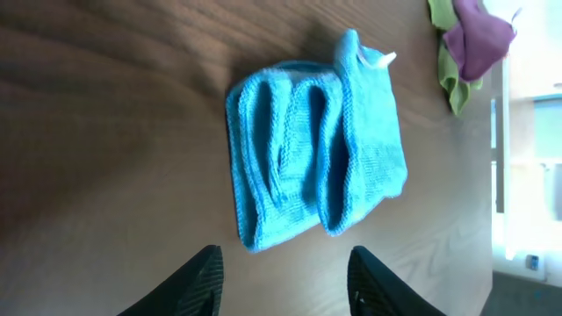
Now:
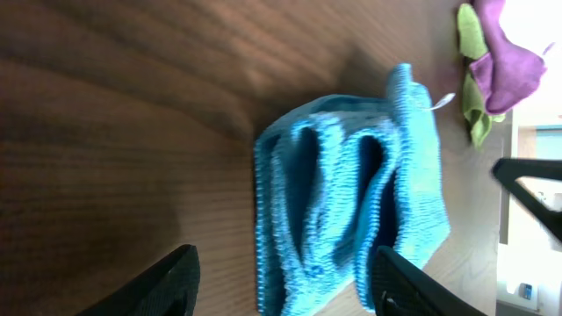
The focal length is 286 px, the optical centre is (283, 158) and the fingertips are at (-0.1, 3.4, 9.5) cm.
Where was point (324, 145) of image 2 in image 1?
[275, 93]
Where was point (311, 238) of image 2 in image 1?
[274, 172]
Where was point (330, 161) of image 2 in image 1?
[282, 107]
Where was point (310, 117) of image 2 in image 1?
[263, 71]
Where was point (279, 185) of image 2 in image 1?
[245, 130]
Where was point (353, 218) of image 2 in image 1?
[312, 160]
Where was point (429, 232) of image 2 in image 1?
[385, 173]
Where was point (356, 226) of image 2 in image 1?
[315, 166]
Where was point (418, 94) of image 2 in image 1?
[369, 57]
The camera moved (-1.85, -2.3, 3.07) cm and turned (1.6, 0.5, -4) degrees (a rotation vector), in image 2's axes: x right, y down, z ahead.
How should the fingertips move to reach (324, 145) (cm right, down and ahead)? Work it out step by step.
In image 1: (275, 93)
Lens distortion: small
With the camera's turn undone = (275, 93) rotated by (-1.6, -0.5, 4) degrees = (277, 101)
Shift in x = 277 - 324 = -47 px
Pixels from centre = 277 - 283 = -6 px
Depth = (focal length * move right - pixels from centre * move ahead) / shift = (286 * (-1.85) - (-6) * 3.07) / (-47) = (-529.1 - (-18.42)) / (-47) = -510.68 / (-47) = 10.9 cm
Right of the camera = (x - centre x) * depth / focal length = (324 - 283) * 10.9 / 286 = 1.6 cm
Down from the camera = (y - centre y) * depth / focal length = (145 - 158) * 10.9 / 286 = -0.5 cm
Offset = (right, down, depth) - fingertips = (1.6, -0.5, 10.9) - (-0.1, 3.4, 9.5) = (1.7, -3.9, 1.4) cm
Between the fingers? no
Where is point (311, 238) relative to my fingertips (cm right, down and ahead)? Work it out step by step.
In image 1: (274, 172)
Lens distortion: small
With the camera's turn undone = (274, 172) rotated by (-1.6, -0.5, 4) degrees = (270, 179)
Shift in y = 179 - 238 = -59 px
Pixels from centre = 179 - 158 = 21 px
Depth = (focal length * move down - pixels from centre * move ahead) / shift = (286 * (-2.3) - 21 * 3.07) / (-59) = (-657.8 - 64.47) / (-59) = -722.27 / (-59) = 12.2 cm
Right of the camera = (x - centre x) * depth / focal length = (311 - 283) * 12.2 / 286 = 1.2 cm
Down from the camera = (y - centre y) * depth / focal length = (238 - 158) * 12.2 / 286 = 3.4 cm
Offset = (right, down, depth) - fingertips = (1.2, 3.4, 12.2) - (-0.1, 3.4, 9.5) = (1.3, 0.0, 2.7) cm
Between the fingers? no
